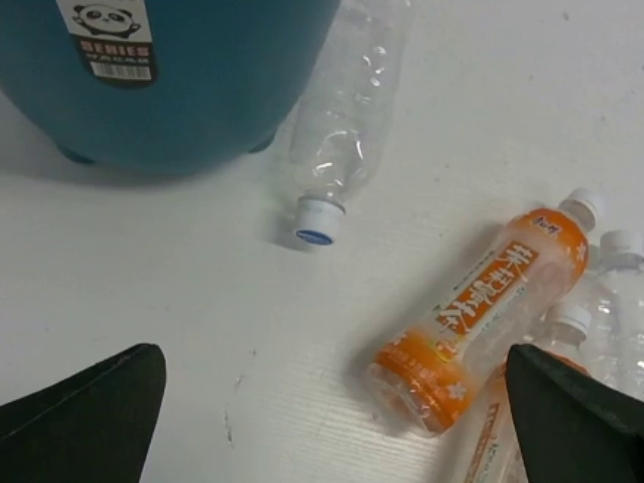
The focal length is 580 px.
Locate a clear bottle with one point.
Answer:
(345, 109)

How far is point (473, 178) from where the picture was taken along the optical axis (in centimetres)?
45.2

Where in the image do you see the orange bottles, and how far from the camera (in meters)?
[484,314], 0.351 meters

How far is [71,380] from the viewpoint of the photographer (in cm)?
11.7

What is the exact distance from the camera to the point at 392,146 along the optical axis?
0.447 m

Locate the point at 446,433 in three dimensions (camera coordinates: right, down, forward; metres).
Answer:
(0.085, 0.132, 0.379)

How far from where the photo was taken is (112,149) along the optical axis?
34.5cm

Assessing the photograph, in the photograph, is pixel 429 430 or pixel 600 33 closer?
pixel 429 430

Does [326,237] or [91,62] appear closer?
[91,62]

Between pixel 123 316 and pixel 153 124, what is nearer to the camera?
pixel 153 124

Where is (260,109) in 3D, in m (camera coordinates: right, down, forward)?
(-0.035, -0.076, 0.345)

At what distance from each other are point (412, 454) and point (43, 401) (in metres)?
0.311

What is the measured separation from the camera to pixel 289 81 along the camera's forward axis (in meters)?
0.351

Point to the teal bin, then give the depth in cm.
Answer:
(176, 35), 23.7 cm

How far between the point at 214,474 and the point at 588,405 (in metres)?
0.300

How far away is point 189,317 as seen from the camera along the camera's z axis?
375 millimetres

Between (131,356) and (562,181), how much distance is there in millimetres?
421

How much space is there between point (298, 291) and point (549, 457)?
289mm

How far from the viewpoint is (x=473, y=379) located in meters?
0.339

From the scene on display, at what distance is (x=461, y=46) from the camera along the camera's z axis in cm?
49.4
